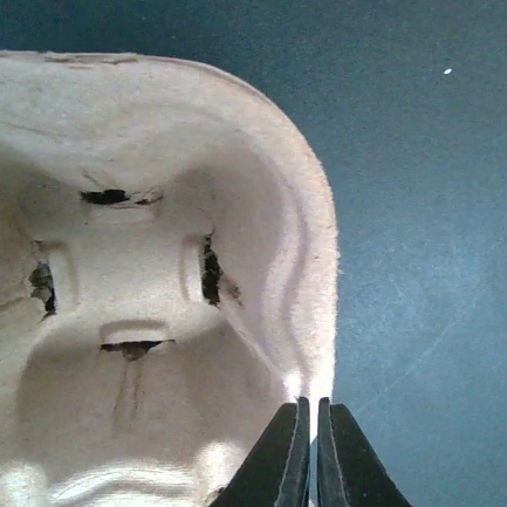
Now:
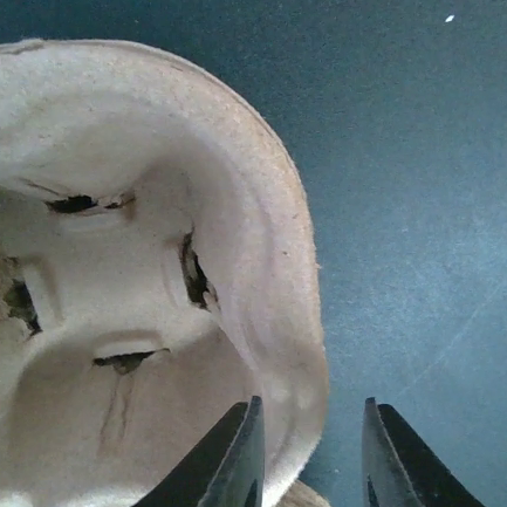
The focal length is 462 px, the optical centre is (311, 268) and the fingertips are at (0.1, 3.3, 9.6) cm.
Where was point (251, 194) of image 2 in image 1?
[293, 205]
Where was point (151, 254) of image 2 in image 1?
[171, 250]
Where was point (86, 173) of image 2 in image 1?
[138, 170]
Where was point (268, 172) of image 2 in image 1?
[312, 188]
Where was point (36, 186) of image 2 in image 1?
[87, 177]
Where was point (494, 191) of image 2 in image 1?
[471, 224]
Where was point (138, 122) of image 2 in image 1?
[202, 132]
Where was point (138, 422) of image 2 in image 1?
[149, 404]
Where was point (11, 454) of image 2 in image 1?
[20, 428]
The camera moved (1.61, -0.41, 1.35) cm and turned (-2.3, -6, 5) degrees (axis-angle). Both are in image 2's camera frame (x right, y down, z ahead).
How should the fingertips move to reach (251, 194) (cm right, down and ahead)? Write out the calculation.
In image 1: (293, 205)
Lens distortion: small
Corrected for the turn = (293, 205) rotated by (2.3, 6, -5) degrees = (335, 186)
Disparity in x = 335 - 251 = 84 px
Pixels from centre = 335 - 311 = 24 px
Depth = (focal length * move right - pixels from centre * move ahead) / disparity = (462 * 1.61 - 24 * 1.35) / 84 = (743.82 - 32.4) / 84 = 711.42 / 84 = 8.5 cm
Right of the camera = (x - centre x) * depth / focal length = (251 - 311) * 8.5 / 462 = -1.1 cm
Down from the camera = (y - centre y) * depth / focal length = (194 - 268) * 8.5 / 462 = -1.4 cm
From the fingertips = (right, down, depth) - fingertips = (-1.1, -1.4, 8.5) - (0.1, 3.3, 9.6) = (-1.2, -4.7, -1.1) cm
Between the fingers? no
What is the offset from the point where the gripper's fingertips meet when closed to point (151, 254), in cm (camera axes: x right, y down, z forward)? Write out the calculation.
In image 1: (171, 250)
Lens distortion: small
Corrected for the turn = (171, 250) rotated by (2.3, 6, -5) degrees = (220, 242)
Disparity in x = 220 - 151 = 69 px
Pixels from centre = 220 - 311 = -91 px
Depth = (focal length * move right - pixels from centre * move ahead) / disparity = (462 * 1.61 - (-91) * 1.35) / 69 = (743.82 - (-122.85)) / 69 = 866.67 / 69 = 12.6 cm
Right of the camera = (x - centre x) * depth / focal length = (151 - 311) * 12.6 / 462 = -4.4 cm
Down from the camera = (y - centre y) * depth / focal length = (254 - 268) * 12.6 / 462 = -0.4 cm
From the fingertips = (right, down, depth) - fingertips = (-4.4, -0.4, 12.6) - (0.1, 3.3, 9.6) = (-4.5, -3.7, 3.0) cm
Between the fingers? no
